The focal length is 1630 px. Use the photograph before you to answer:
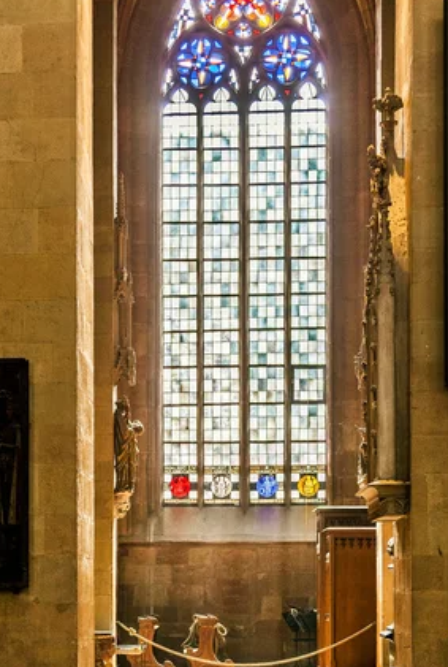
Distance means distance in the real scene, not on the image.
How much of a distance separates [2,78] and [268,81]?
485 inches

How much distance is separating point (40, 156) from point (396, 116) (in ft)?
10.5

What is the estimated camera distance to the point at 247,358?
24.3 m

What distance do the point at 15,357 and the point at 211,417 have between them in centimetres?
1175

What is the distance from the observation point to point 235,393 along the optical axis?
958 inches

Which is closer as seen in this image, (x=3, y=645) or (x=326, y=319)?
(x=3, y=645)

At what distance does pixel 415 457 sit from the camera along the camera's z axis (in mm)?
12545

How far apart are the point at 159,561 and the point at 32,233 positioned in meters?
11.0

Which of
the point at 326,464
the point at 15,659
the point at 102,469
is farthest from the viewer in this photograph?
the point at 326,464

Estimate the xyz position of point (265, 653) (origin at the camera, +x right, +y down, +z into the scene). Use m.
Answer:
(0.57, 4.46, 22.73)

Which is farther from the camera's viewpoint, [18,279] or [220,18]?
[220,18]

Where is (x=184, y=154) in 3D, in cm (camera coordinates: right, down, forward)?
(-60, -272, 2464)

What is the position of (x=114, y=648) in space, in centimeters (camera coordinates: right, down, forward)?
(-113, 326, 1687)

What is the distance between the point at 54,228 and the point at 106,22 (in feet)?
20.9

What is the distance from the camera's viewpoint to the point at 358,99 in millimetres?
23988

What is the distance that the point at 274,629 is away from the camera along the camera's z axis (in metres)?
22.8

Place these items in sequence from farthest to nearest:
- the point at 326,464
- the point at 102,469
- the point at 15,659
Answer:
the point at 326,464
the point at 102,469
the point at 15,659

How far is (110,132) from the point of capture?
18306mm

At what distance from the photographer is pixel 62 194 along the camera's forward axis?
12.8 metres

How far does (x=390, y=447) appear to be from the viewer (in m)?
12.7

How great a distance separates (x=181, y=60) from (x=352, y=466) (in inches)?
265

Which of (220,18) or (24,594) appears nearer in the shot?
(24,594)

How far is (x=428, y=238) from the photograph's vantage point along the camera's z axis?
12754 mm
